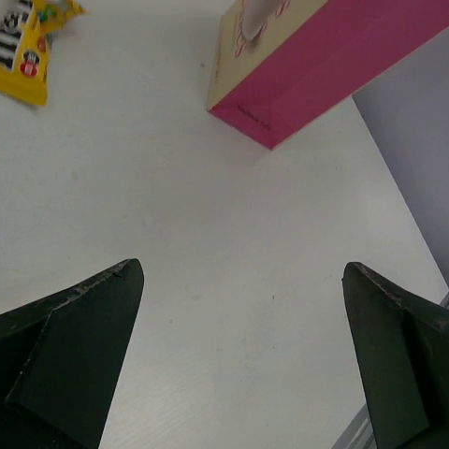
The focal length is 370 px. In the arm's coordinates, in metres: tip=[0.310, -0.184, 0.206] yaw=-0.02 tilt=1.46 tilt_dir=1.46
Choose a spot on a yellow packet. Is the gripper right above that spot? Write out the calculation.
Yellow packet: at (8, 61)
Where the gripper would land: (88, 350)
Gap right in the image ≈ -0.122 m
Gap up in the image ≈ 0.203 m
Image right, in the arm's axes = (cos(yaw), sin(yaw)) = (cos(-0.02), sin(-0.02)) = (1.000, -0.020)
Image up, in the arm's axes = (-sin(yaw), cos(yaw)) = (0.020, 1.000)
Move = gap right × image right + gap up × image up = -0.122 × (1.000, -0.020) + 0.203 × (0.020, 1.000) = (-0.118, 0.205) m
Goal = tip + move = (0.310, -0.184) + (-0.118, 0.205) = (0.192, 0.021) m
Distance to move = √((-0.118)² + 0.205²) = 0.237 m
Lined up (within 0.02 m)? 0.237 ≥ 0.02, so no
